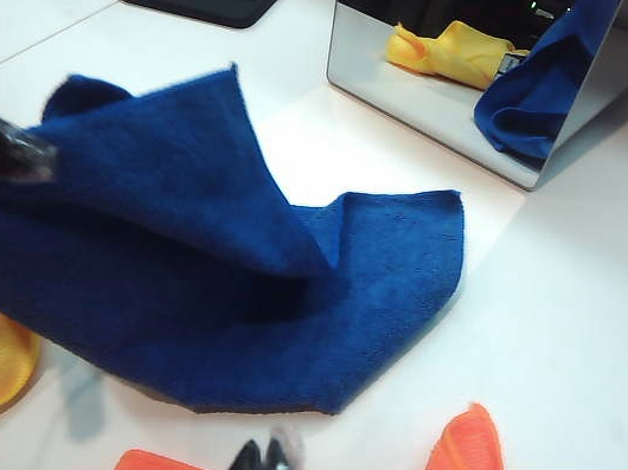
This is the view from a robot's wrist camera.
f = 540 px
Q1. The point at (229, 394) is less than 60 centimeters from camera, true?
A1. yes

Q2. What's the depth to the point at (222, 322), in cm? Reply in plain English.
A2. The camera sees the point at (222, 322) at a depth of 29.6 centimeters.

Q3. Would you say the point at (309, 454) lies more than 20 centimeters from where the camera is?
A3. yes

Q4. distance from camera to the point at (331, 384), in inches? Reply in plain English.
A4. The point at (331, 384) appears at a camera distance of 10.9 inches.

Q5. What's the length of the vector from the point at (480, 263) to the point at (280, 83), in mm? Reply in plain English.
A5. Going straight from the point at (480, 263) to the point at (280, 83) covers 237 millimeters.

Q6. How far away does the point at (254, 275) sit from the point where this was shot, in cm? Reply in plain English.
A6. The estimated depth of the point at (254, 275) from the camera is 30.5 centimeters.

